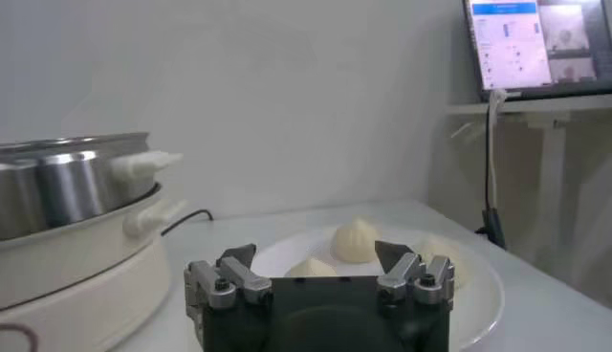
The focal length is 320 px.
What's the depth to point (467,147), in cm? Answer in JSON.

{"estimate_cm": 82.5}

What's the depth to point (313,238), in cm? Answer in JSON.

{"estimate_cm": 57.1}

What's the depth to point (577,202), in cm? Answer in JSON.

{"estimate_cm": 64.5}

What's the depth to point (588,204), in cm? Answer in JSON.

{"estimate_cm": 84.2}

